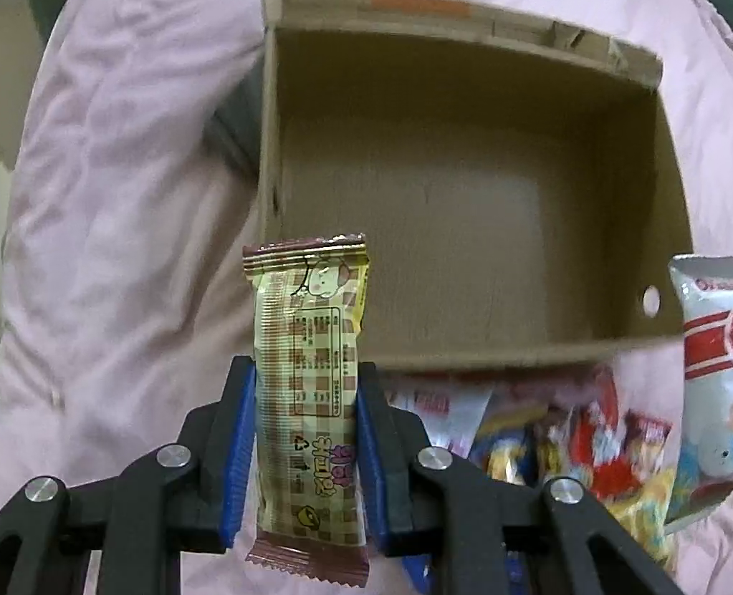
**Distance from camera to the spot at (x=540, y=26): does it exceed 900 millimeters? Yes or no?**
no

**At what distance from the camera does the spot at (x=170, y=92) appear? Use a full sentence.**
Judging by eye, the spot at (x=170, y=92) is 336 millimeters from the camera.

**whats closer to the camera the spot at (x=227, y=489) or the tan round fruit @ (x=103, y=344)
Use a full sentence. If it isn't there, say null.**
null

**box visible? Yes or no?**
yes

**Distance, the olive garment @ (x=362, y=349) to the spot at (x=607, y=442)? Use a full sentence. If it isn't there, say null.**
null

